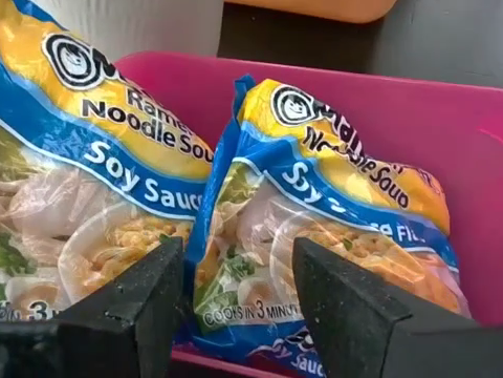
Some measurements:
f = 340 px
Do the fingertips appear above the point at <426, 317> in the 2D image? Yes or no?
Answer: yes
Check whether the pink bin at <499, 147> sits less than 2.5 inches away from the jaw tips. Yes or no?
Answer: no
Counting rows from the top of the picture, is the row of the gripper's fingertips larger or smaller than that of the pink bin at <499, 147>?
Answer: larger
